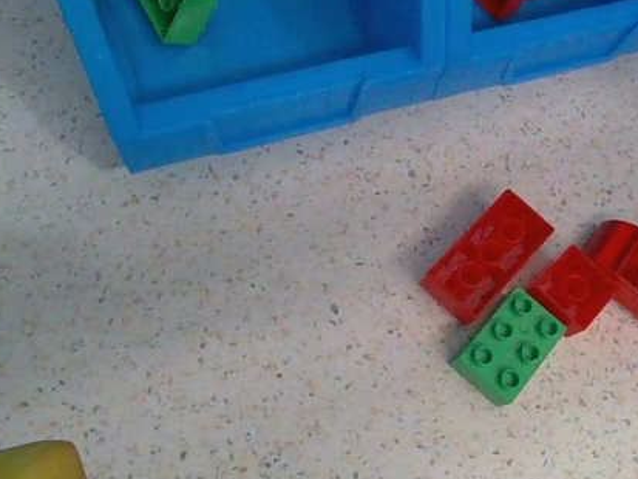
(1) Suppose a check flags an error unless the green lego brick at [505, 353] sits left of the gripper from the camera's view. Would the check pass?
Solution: No.
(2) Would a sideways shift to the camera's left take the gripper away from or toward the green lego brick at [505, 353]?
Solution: Away from.
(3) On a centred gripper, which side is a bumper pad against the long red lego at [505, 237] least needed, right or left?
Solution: Left.
